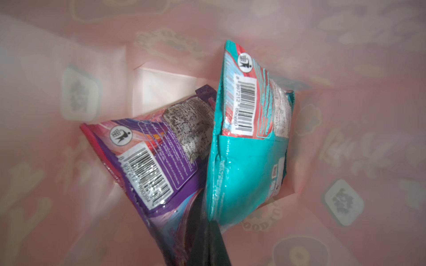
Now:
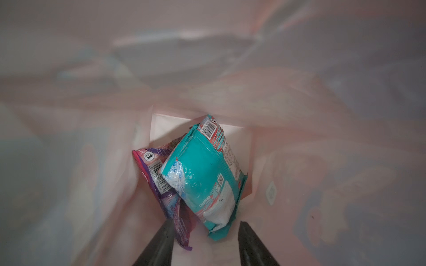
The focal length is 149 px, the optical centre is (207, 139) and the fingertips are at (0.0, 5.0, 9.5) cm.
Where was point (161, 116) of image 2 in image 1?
[150, 72]
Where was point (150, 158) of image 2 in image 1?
[124, 140]
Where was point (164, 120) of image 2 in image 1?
[156, 80]
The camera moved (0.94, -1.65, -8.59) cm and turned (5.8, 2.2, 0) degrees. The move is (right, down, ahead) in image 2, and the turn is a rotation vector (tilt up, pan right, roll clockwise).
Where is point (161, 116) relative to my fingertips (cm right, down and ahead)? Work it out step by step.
Match in image 1: (150, 72)
Lens distortion: small
With the camera's turn undone = (150, 72) rotated by (-5.8, -2.2, 0) degrees = (146, 89)
Shift in y = 89 − 116 = -27 px
Pixels from centre = 89 − 139 = -50 px
Depth = (focal length × move down − pixels from centre × move ahead) / shift = (149 × (-1.65) − (-50) × (-8.59)) / (-27) = (-245.85 − 429.5) / (-27) = -675.35 / (-27) = 25.0 cm
Right of the camera ≈ -7.7 cm
Down from the camera ≈ -3.6 cm
From the fingertips = (right, down, depth) − fingertips = (-7.7, -3.6, 25.0) − (0.0, 5.0, 9.5) = (-7.7, -8.6, 15.5) cm
Would closing now pinch that exact spot? no
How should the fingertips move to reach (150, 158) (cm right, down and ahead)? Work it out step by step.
Match in image 1: (124, 140)
Lens distortion: small
With the camera's turn undone = (124, 140) rotated by (-5.8, -2.2, 0) degrees = (116, 155)
Shift in x = 116 − 150 = -34 px
Pixels from centre = 116 − 207 = -91 px
Depth = (focal length × move right − pixels from centre × move ahead) / shift = (149 × 0.94 − (-91) × (-8.59)) / (-34) = (140.06 − 781.69) / (-34) = -641.63 / (-34) = 18.9 cm
Right of the camera ≈ -7.2 cm
Down from the camera ≈ 2.2 cm
From the fingertips = (right, down, depth) − fingertips = (-7.2, 2.2, 18.9) − (0.0, 5.0, 9.5) = (-7.2, -2.8, 9.4) cm
Would closing now pinch that exact spot? no
